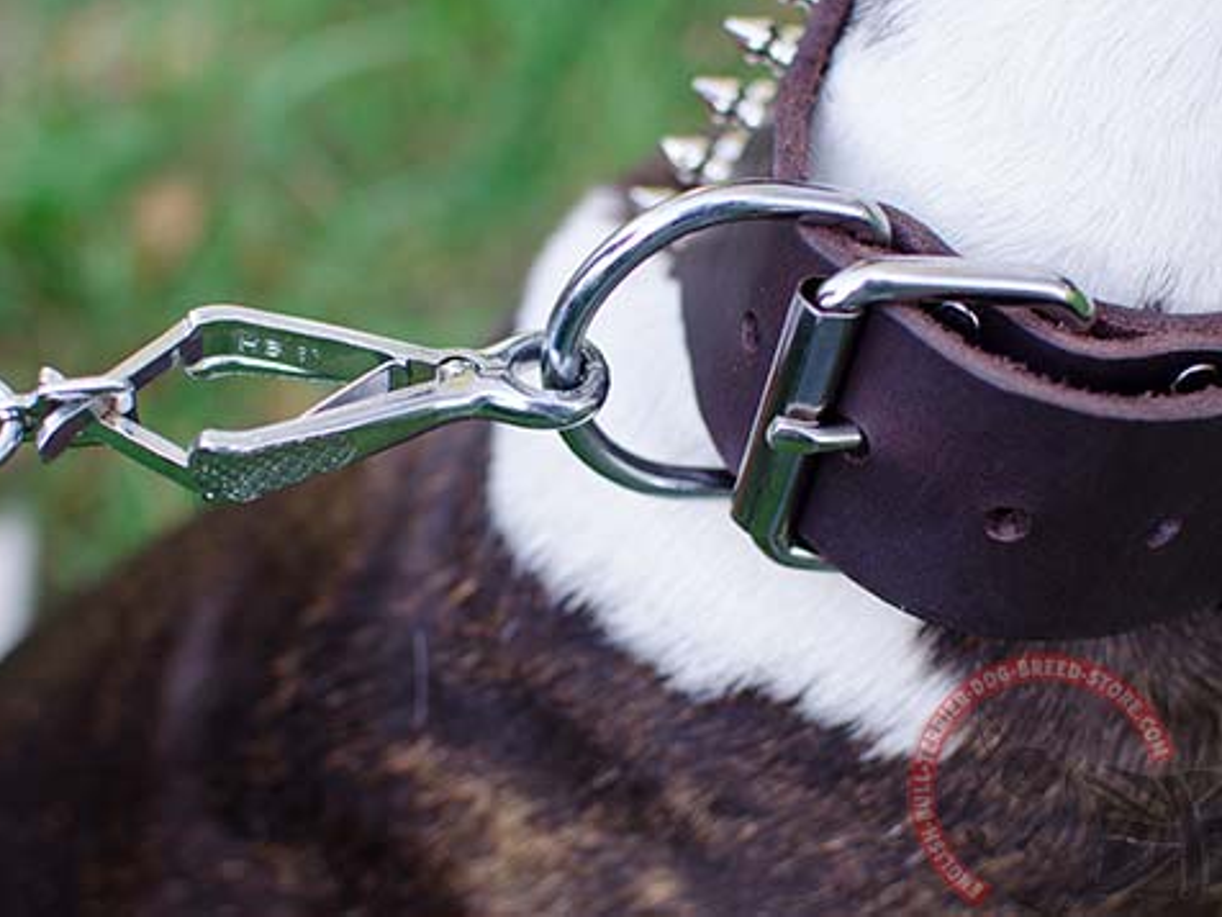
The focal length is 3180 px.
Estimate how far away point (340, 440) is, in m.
0.497
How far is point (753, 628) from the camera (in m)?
0.562
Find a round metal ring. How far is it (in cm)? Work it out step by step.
Pixel: (635, 255)
Edges: (568, 443), (763, 183)
Size in the image = √((763 - 568)² + (443 - 183)²) = 325 px
Actual size ≈ 5.0 cm
Depth = focal length · actual size / size in the image = 3180 · 5.0 / 325 = 48.9 cm
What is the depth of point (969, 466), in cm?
50.0
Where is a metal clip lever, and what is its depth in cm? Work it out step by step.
Pixel: (337, 419)
Edges: (44, 419), (604, 378)
Size in the image = √((604 - 44)² + (419 - 378)²) = 561 px
Actual size ≈ 8.9 cm
Depth = focal length · actual size / size in the image = 3180 · 8.9 / 561 = 50.4 cm
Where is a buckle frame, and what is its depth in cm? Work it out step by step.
Pixel: (827, 366)
Edges: (732, 515), (966, 260)
Size in the image = √((966 - 732)² + (515 - 260)²) = 346 px
Actual size ≈ 5.4 cm
Depth = focal length · actual size / size in the image = 3180 · 5.4 / 346 = 49.6 cm
